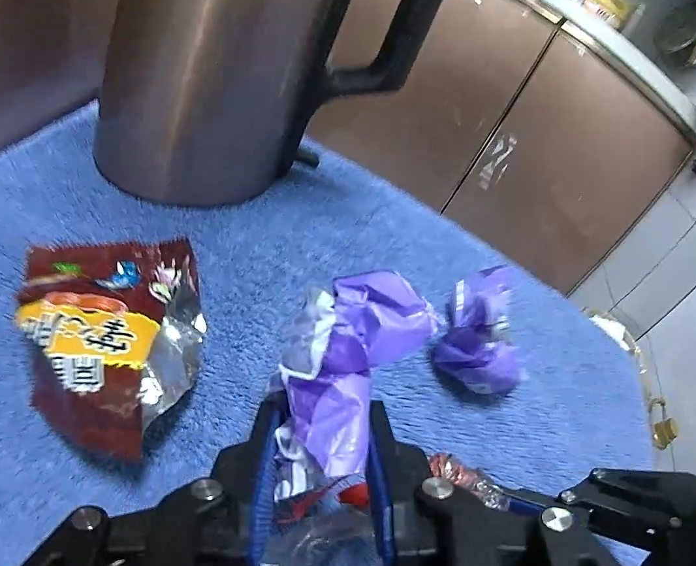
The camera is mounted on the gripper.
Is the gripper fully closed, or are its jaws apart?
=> Jaws apart, around a wrapper
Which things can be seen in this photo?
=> Crumpled wrappers, a metallic jug, blue cloth, cabinet doors, gripper
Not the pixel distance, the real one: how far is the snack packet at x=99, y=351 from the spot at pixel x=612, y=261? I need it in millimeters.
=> 1136 mm
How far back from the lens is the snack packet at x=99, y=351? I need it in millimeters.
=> 113 mm
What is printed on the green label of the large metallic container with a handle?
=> No green label is visible on it
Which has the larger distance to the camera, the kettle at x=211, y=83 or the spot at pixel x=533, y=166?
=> the spot at pixel x=533, y=166
